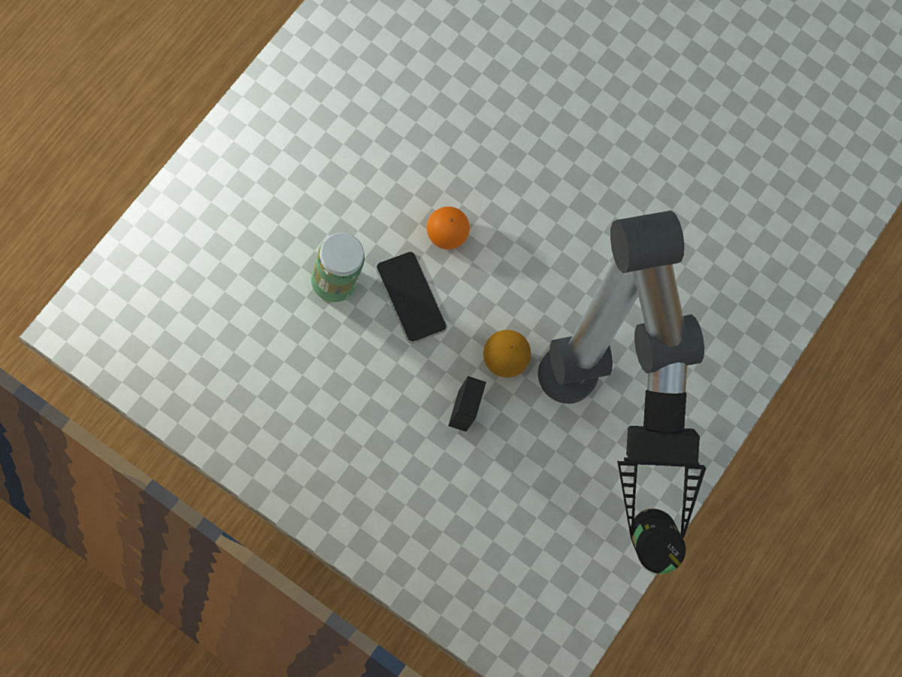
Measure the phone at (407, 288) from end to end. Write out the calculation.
Physical size ≈ 15.1 cm
Edges: (393, 256), (428, 337)
Apparent size = √((428 - 393)² + (337 - 256)²) = 88 px
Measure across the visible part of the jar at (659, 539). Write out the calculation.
Physical size ≈ 6.8 cm
Edges: (636, 551), (678, 530)
Apparent size = √((678 - 636)² + (551 - 530)²) = 47 px
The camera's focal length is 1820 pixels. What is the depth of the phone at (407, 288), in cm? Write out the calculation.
Distance from the camera = focal length × physical size / apparent size = 1820 × 15.1 / 88 = 312.3 cm
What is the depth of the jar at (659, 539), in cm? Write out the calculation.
Distance from the camera = focal length × physical size / apparent size = 1820 × 6.8 / 47 = 263.3 cm
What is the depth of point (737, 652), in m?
3.699
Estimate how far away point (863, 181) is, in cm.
326.6
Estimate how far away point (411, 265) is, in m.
3.072
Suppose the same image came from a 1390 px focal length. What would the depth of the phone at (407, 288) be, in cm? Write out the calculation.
Distance from the camera = focal length × physical size / apparent size = 1390 × 15.1 / 88 = 238.5 cm
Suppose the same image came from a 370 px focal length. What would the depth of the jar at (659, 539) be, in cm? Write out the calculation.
Distance from the camera = focal length × physical size / apparent size = 370 × 6.8 / 47 = 53.5 cm
